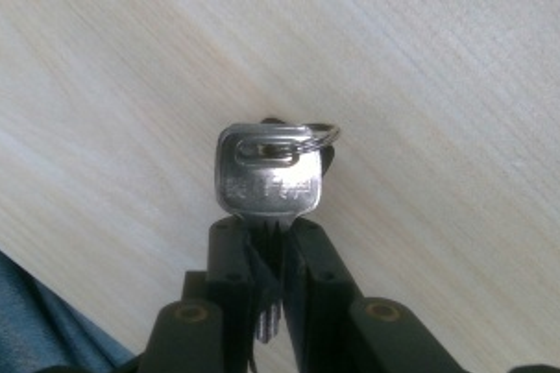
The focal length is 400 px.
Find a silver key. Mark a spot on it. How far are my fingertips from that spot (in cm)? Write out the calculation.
Where the fingertips would meet: pixel (256, 244), depth ≈ 11.2 cm
Silver key: pixel (267, 172), depth ≈ 7.5 cm
Forward = object depth − fingertip depth = 7.5 − 11.2 = -3.7 cm
Right of the fingertips ≈ -0.1 cm
Down from the fingertips ≈ -1.6 cm
Total distance = √(forward² + right² + down²) = √((-3.7)² + (-0.1)² + (-1.6)²) = 4.0 cm
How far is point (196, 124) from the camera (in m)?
0.13
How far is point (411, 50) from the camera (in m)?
0.11
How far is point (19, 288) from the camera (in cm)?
22.7
